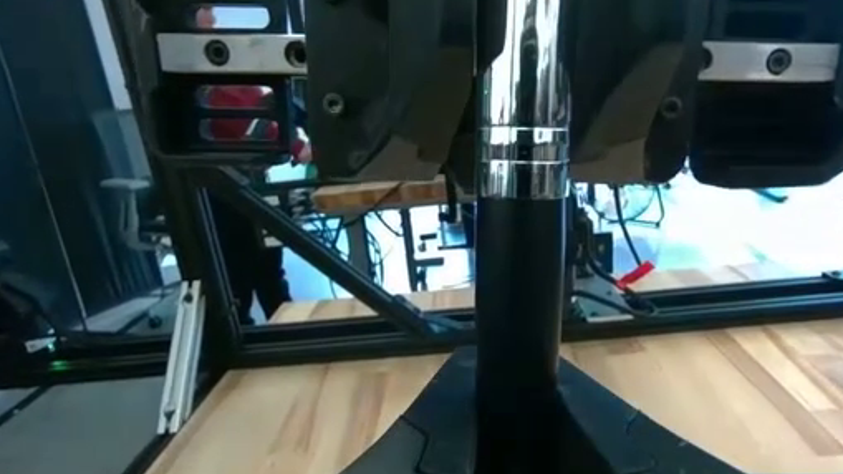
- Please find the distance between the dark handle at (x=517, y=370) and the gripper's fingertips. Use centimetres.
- Close to 2.6 centimetres.
